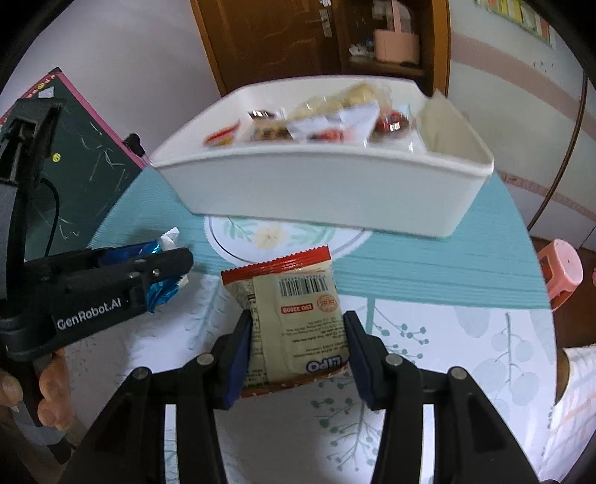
real distance the bin at (317,194) to the point at (426,275): 11.0 centimetres
more distant: the point at (251,247) or the blue snack at (160,290): The point at (251,247)
greater camera distance (the point at (467,319), the point at (185,108)): The point at (185,108)
estimated 3D distance, the blue snack at (160,290) to the point at (140,357): 9.7 centimetres
the point at (268,310) to the point at (467,319) dist: 15.0 centimetres
